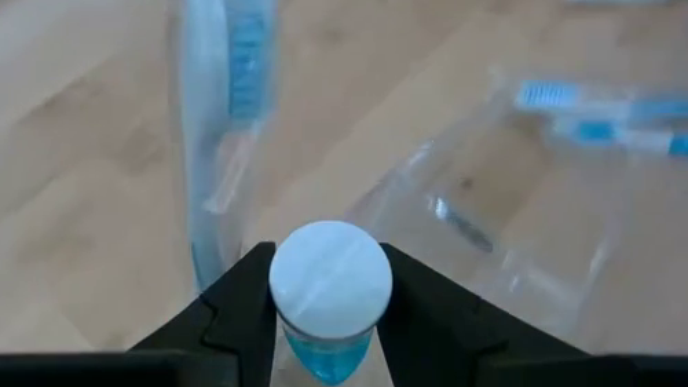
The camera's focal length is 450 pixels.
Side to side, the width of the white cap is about 2.2 centimetres.
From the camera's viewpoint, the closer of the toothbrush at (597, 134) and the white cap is the white cap.
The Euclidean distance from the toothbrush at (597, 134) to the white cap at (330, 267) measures 23.7 centimetres.
